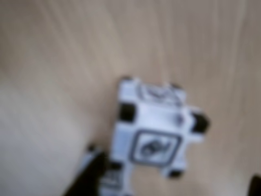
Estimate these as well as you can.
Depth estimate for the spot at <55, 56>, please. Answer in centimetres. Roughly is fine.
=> 9 centimetres
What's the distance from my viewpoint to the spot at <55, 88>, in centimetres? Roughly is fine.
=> 11 centimetres
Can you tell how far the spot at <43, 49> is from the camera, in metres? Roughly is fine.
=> 0.09 metres
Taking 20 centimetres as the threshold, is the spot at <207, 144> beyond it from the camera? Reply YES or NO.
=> NO
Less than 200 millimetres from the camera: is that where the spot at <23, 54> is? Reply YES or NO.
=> YES
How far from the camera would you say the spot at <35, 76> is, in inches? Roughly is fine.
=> 4 inches
